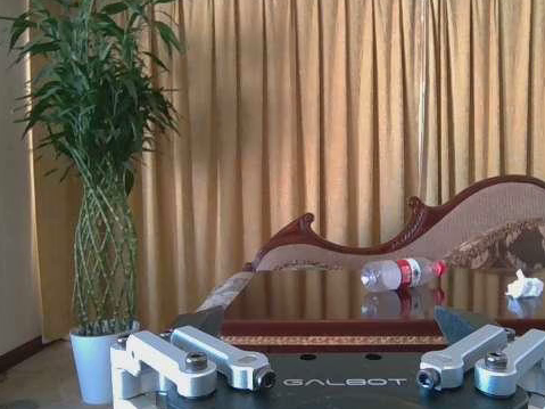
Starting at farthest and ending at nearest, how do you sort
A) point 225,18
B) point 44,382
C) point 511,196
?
point 225,18
point 44,382
point 511,196

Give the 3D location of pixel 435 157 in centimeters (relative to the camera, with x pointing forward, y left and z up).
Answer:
(275.3, -102.4, 29.4)

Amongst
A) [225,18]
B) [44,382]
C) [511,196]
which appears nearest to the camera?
[511,196]

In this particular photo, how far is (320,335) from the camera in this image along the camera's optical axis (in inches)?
29.42

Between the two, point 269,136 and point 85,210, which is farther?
point 269,136

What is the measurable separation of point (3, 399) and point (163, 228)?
1.222 meters

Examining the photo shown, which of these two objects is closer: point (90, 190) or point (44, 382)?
point (90, 190)

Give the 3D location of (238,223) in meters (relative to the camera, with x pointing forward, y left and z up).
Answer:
(2.935, 0.216, -0.125)

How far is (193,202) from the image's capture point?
2941mm

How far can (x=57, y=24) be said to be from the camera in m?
2.124

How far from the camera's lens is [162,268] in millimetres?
2962

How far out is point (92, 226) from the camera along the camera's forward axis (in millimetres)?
2248

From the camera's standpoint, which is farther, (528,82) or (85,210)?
(528,82)

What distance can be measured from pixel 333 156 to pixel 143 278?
4.767 ft

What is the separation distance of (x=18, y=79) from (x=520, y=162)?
10.432 feet

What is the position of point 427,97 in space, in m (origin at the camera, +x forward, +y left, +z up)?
(2.755, -0.973, 0.673)

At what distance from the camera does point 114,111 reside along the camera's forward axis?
7.218 ft

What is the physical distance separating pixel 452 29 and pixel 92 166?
2261mm

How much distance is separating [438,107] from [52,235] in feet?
8.571

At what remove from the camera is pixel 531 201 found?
2.158m

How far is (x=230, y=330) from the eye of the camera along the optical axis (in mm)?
760

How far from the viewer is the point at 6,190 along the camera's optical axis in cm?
277.4

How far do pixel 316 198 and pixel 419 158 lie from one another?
692 millimetres
